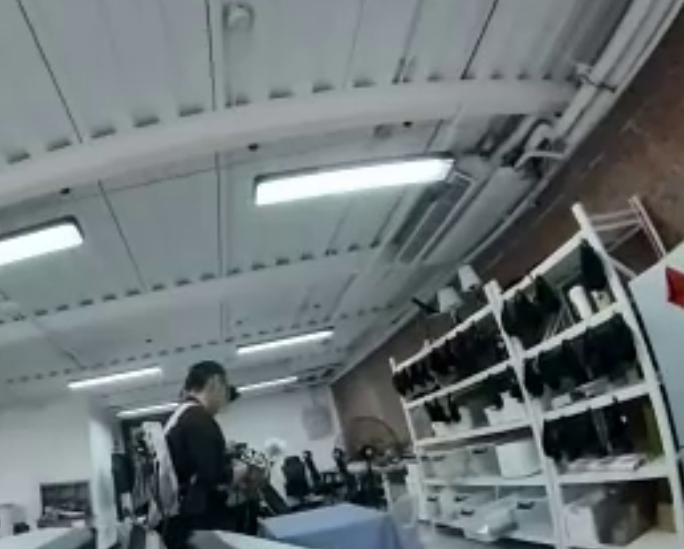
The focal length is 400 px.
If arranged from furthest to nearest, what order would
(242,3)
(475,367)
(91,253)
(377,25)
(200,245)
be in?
1. (475,367)
2. (200,245)
3. (91,253)
4. (377,25)
5. (242,3)

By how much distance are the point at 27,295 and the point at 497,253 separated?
418.5 cm

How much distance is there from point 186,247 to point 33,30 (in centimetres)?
203.8

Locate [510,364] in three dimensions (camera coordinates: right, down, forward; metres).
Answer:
(1.245, 0.607, 3.084)

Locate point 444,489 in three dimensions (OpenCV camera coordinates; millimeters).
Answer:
(1175, 2089, 4038)

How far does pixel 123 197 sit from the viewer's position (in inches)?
87.64

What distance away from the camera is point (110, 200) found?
7.195ft

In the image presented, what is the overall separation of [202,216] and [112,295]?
1309 millimetres

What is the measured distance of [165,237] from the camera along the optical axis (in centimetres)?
277.7

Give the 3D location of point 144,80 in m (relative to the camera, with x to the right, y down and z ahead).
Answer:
(-0.826, -0.944, 1.652)

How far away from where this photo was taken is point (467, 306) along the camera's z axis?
386.0 cm

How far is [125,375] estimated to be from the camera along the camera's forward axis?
3.984 meters

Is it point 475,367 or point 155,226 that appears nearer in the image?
point 155,226

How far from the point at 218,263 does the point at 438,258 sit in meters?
2.155

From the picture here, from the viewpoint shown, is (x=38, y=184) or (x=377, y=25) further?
(x=377, y=25)

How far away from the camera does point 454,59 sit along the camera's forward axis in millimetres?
2389

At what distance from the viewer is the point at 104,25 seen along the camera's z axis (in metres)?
1.333

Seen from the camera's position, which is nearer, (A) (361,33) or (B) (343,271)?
(A) (361,33)

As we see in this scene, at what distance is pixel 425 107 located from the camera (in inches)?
93.96

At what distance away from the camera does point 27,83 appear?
132.3cm

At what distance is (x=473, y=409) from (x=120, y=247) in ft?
10.768

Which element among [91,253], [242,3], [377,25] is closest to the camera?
[242,3]

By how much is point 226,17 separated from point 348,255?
8.883 ft
